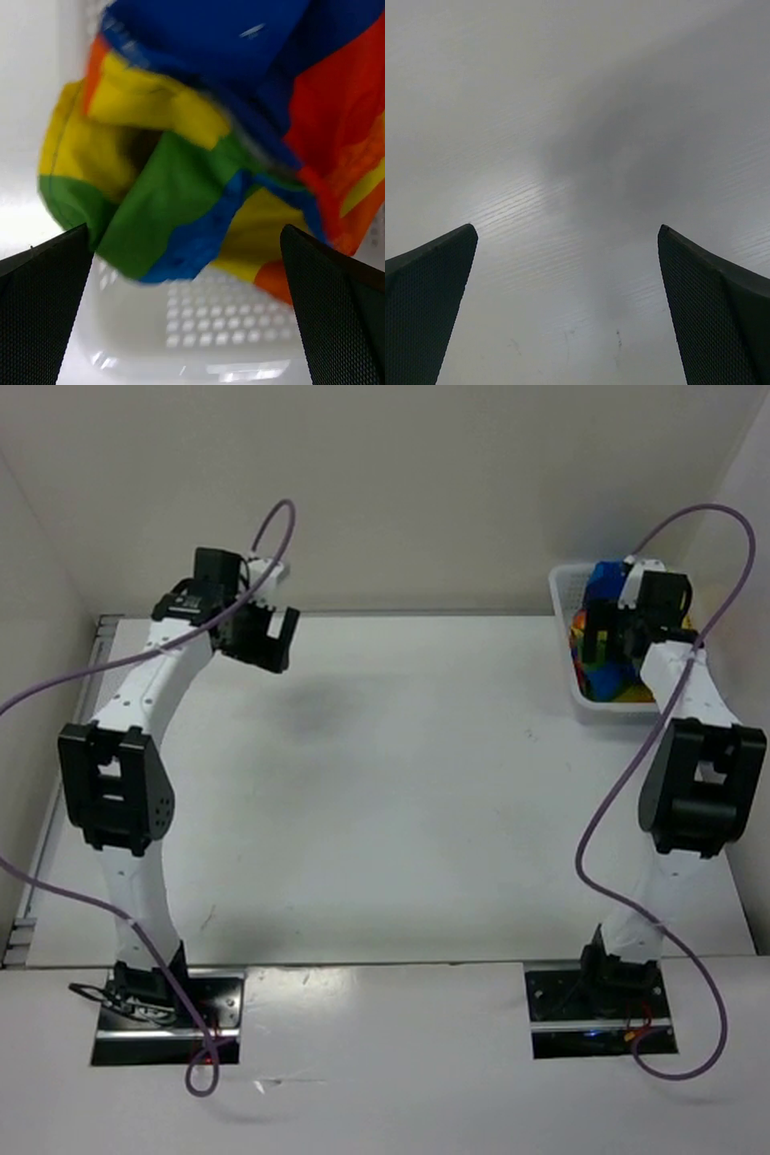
Prompt: By how much, and which way, is the shorts at column 241, row 120 off to the side of the gripper? Roughly is fine.
Response: Right 3 cm

Prompt: How far past the fingertips, in the pointing direction, is the shorts at column 241, row 120? Roughly is fine.
Response: 5 cm

